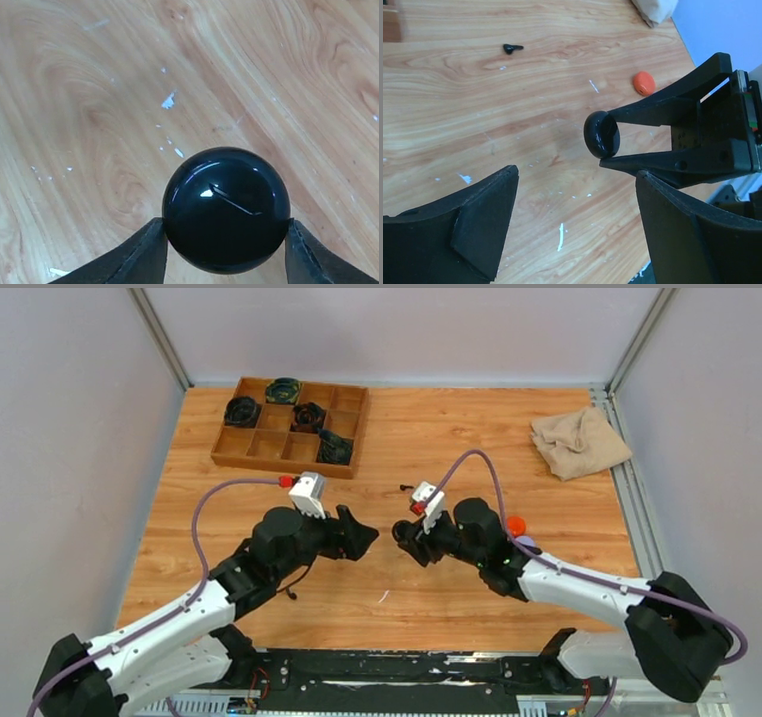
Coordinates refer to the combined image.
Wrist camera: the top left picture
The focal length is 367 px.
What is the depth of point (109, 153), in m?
0.264
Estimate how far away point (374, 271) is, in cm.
24.7
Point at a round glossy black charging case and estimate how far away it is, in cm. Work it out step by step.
Pixel: (226, 209)
Edge pixels: (163, 210), (290, 210)
Span in pixels = 290 − 163 = 127 px
Actual span ≈ 4.7 cm
Distance from the camera = focal length × actual span / span in pixels = 367 × 4.7 / 127 = 13.6 cm
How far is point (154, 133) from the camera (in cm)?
27.0
